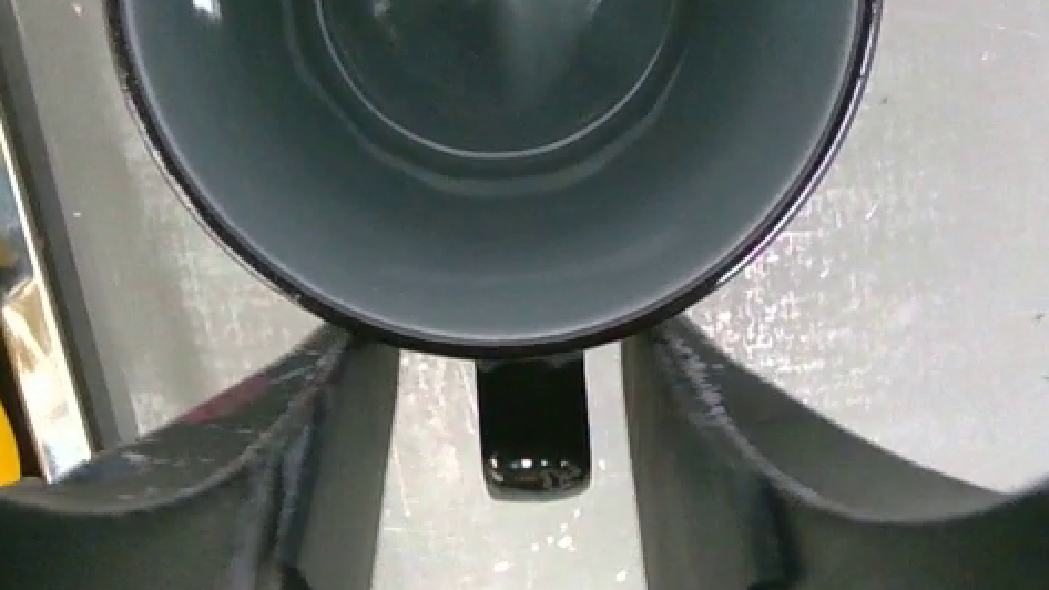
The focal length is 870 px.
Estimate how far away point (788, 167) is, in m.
0.100
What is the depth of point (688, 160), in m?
0.112
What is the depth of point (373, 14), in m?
0.130
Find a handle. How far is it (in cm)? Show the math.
Pixel: (531, 402)
Edges: (480, 432), (588, 424)
Span in the image = √((588 - 480)² + (432 - 424)²) = 108 px
Actual span ≈ 1.5 cm
Depth = focal length × actual span / span in the image = 870 × 1.5 / 108 = 12.1 cm
